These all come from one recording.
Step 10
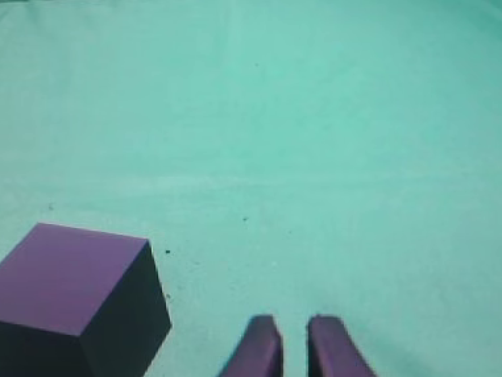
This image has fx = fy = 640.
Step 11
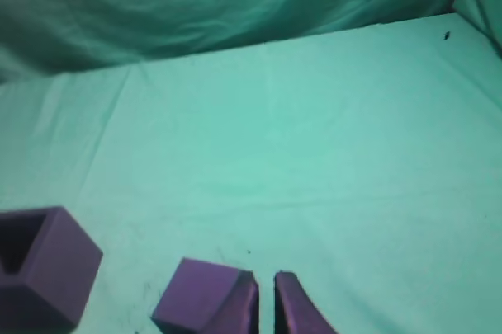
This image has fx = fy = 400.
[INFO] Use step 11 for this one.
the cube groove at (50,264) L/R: Left.
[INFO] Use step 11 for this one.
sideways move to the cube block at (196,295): Left by 5cm.
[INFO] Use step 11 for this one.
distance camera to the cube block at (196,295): 30cm.
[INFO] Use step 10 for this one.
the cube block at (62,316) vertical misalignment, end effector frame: Down by 7cm.
